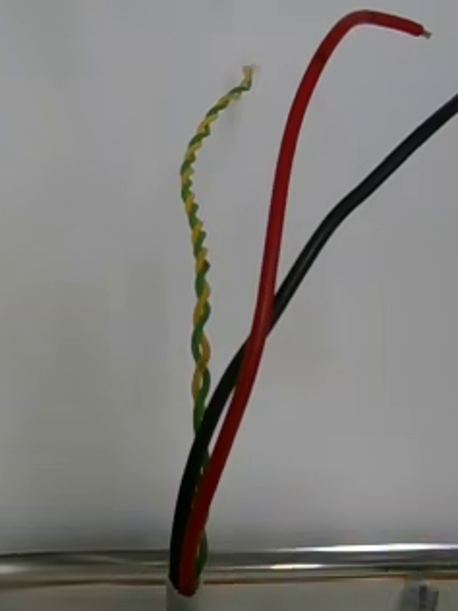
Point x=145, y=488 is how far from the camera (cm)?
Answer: 22.7 cm.
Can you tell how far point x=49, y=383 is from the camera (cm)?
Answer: 21.5 cm.
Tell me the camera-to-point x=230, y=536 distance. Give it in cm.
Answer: 23.3 cm.
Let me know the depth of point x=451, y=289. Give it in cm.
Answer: 20.5 cm.
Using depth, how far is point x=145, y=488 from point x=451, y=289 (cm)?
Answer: 10.4 cm.
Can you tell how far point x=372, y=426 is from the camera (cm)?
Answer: 21.9 cm.
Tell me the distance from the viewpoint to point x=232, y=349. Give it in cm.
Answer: 21.1 cm.
